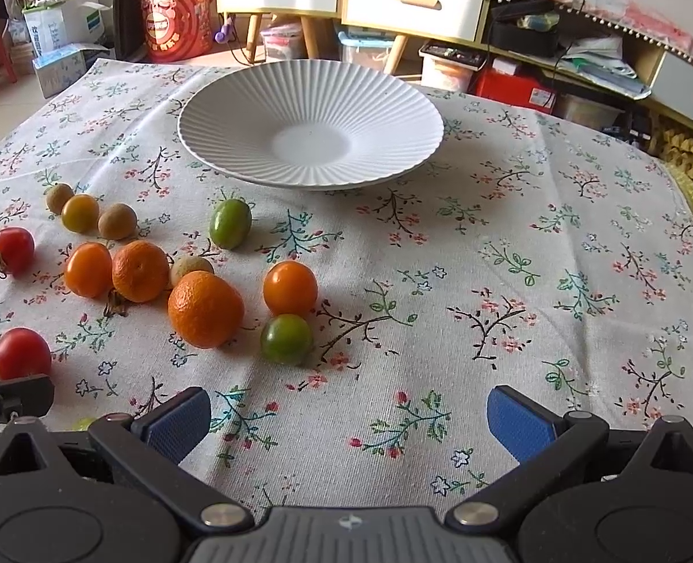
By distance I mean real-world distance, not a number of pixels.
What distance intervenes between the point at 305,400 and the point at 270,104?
0.267m

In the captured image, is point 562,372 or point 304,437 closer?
point 304,437

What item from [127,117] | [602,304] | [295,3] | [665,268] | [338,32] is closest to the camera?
[602,304]

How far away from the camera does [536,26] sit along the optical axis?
88.0 cm

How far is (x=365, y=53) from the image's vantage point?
3.704 feet

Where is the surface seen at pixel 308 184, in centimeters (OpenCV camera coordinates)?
(-2.3, -5.8, 25.4)

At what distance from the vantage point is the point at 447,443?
0.632 feet

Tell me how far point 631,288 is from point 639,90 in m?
1.019

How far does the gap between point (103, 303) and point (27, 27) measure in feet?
5.359

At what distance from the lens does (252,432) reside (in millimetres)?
194

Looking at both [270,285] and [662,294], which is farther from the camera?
[662,294]

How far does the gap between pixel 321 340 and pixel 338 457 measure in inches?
2.61

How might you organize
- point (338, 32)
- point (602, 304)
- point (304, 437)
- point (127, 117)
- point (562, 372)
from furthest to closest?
1. point (338, 32)
2. point (127, 117)
3. point (602, 304)
4. point (562, 372)
5. point (304, 437)

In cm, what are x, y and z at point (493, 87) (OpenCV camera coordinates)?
(41.5, -55.1, 107.3)

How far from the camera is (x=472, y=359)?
8.91 inches

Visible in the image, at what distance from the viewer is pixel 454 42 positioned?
1.009 m

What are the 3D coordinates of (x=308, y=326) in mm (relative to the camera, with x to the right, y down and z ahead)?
(-20, 23, 219)

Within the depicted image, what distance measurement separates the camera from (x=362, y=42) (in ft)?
3.587

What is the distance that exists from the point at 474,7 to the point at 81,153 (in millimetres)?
1010

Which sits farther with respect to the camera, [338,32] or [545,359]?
[338,32]

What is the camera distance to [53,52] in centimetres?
110.0

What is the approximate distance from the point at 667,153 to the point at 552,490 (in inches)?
56.97

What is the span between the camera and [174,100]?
15.14 inches
